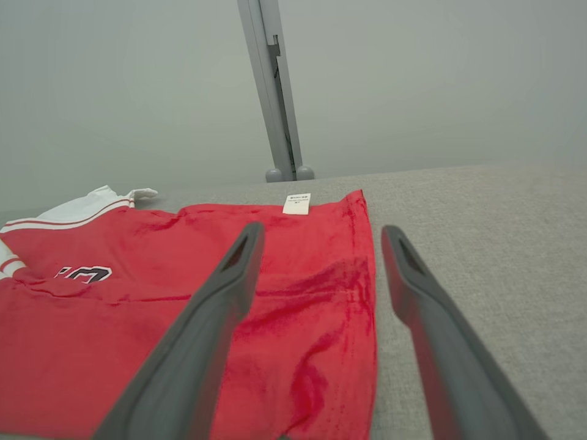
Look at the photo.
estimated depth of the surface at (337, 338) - 17.1 cm
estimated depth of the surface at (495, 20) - 45.4 cm
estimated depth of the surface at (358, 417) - 13.4 cm
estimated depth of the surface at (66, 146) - 72.0 cm
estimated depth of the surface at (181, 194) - 40.7 cm
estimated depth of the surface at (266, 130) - 63.4 cm
